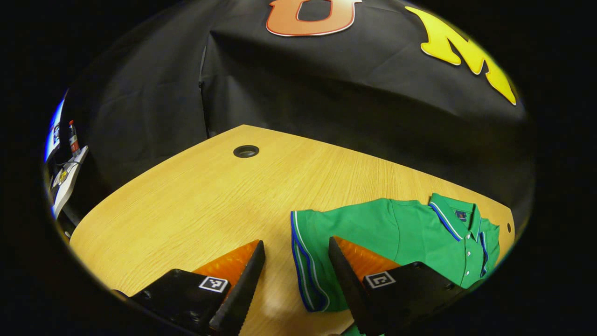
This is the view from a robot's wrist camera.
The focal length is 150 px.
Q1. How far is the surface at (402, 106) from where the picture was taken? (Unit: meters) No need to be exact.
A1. 0.24

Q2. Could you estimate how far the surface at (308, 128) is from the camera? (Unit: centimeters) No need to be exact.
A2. 36

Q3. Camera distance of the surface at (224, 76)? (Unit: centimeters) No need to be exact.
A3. 37

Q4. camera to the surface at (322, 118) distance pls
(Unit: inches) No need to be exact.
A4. 13

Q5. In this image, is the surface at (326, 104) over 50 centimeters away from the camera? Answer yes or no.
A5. no

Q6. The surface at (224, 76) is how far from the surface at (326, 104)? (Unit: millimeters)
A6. 380

